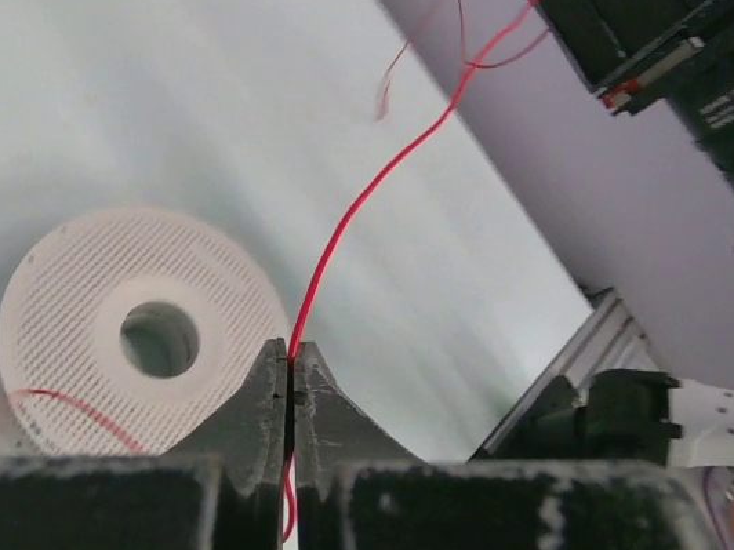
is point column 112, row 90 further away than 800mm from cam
no
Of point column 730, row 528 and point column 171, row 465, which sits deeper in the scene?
point column 730, row 528
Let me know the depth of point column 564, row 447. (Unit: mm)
approx. 592mm
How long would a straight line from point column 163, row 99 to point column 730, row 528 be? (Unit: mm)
approx. 841mm
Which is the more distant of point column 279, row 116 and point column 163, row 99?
point column 279, row 116
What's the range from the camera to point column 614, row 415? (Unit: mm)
approx. 544mm
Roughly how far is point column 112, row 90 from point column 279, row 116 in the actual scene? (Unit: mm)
approx. 176mm
